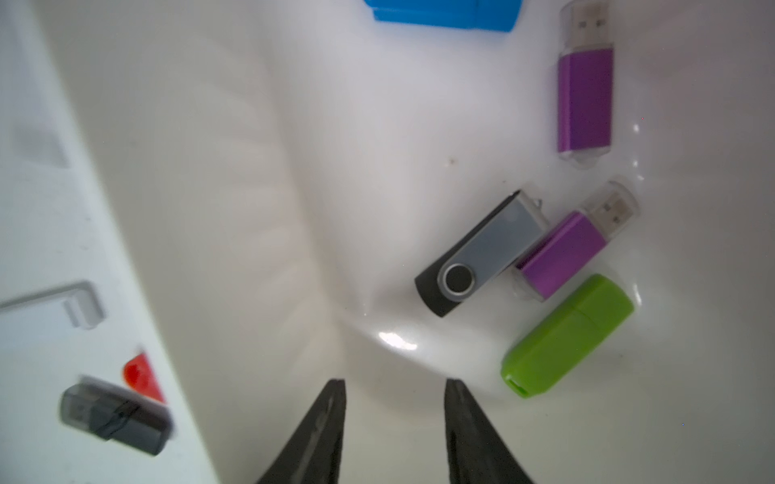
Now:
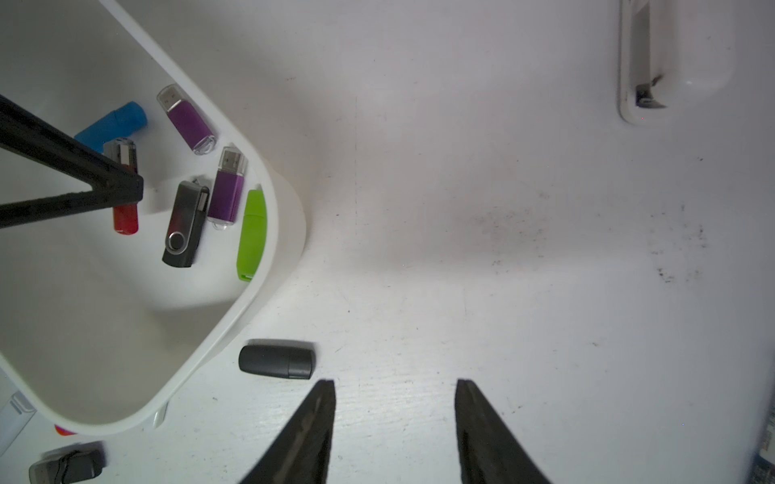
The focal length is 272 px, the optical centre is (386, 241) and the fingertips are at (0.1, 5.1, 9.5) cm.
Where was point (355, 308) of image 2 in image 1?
out of view
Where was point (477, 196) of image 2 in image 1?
out of view
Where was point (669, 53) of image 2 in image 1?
out of view
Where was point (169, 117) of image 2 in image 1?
[562, 64]
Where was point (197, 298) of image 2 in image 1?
[420, 354]
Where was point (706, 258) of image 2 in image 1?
out of view
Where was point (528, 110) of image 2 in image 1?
out of view
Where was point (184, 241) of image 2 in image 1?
[470, 287]
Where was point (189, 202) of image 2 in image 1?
[514, 237]
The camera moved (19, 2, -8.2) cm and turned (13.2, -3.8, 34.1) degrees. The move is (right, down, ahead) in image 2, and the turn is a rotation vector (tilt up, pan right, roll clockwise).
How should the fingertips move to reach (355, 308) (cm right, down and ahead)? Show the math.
Same point in image 1: out of view, so can't triangulate
Depth ≈ 18.7 cm
Right of the camera ≈ -2.1 cm
Down from the camera ≈ 4.3 cm
Offset = (right, down, depth) - fingertips = (-2.1, 4.3, 18.7) - (0.1, 5.1, 9.5) = (-2.2, -0.8, 9.2) cm
Is that point where the fingertips would close? no
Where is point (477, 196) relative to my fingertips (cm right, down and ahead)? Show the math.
Same point in image 1: out of view, so can't triangulate
Depth ≈ 18.2 cm
Right of the camera ≈ 6.1 cm
Down from the camera ≈ -2.8 cm
Offset = (right, down, depth) - fingertips = (6.1, -2.8, 18.2) - (0.1, 5.1, 9.5) = (6.0, -7.9, 8.7) cm
Is that point where the fingertips would close? no
